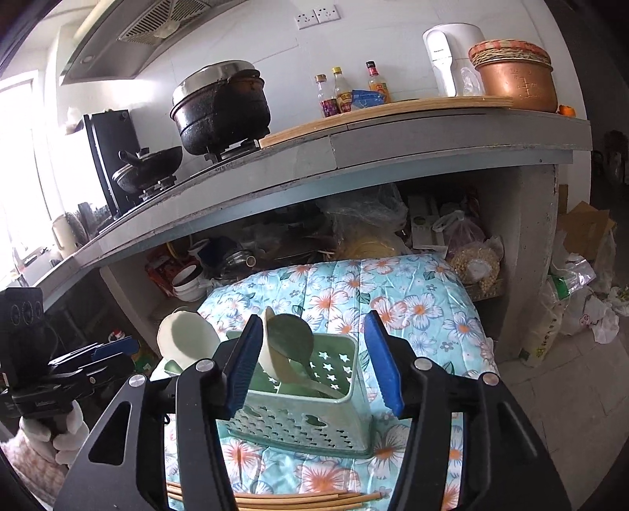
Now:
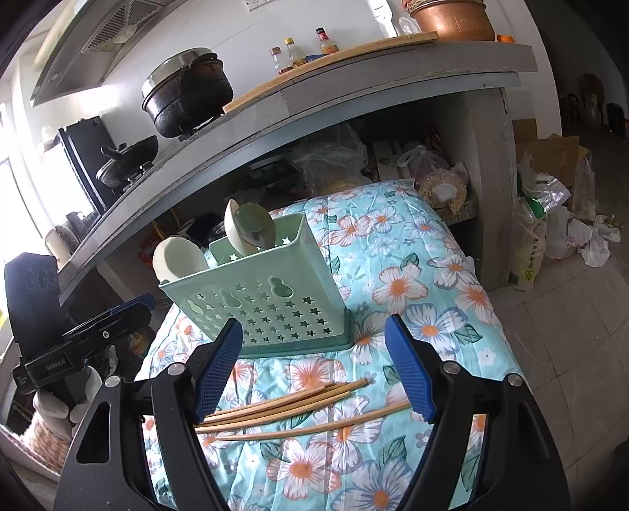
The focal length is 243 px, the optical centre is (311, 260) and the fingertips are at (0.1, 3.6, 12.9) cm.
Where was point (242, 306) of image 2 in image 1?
[262, 418]
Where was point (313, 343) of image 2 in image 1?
[330, 450]
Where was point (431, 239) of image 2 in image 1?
[469, 346]
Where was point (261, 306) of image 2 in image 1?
[285, 423]
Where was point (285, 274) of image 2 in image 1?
[325, 414]
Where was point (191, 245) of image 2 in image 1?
[204, 322]
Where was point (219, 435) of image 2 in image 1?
out of view
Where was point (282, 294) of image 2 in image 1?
[313, 423]
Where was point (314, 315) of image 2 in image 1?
[342, 438]
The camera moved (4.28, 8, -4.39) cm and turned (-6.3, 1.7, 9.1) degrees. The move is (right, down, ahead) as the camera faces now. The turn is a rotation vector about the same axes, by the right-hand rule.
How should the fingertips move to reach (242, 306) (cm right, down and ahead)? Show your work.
Same point in image 1: (262, 418)
Lens distortion: too large to triangulate
Estimated depth ≈ 23.9 cm
Right of the camera ≈ -7.1 cm
Down from the camera ≈ 4.8 cm
Offset = (right, down, depth) - fingertips = (-7.1, 4.8, 23.9) - (0.1, 3.6, 12.9) = (-7.2, 1.2, 11.0) cm
Between the fingers? no
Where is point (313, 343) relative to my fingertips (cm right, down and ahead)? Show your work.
Same point in image 1: (330, 450)
Lens distortion: too large to triangulate
Estimated depth ≈ 26.1 cm
Right of the camera ≈ 0.2 cm
Down from the camera ≈ 9.4 cm
Offset = (right, down, depth) - fingertips = (0.2, 9.4, 26.1) - (0.1, 3.6, 12.9) = (0.1, 5.8, 13.2) cm
Between the fingers? no
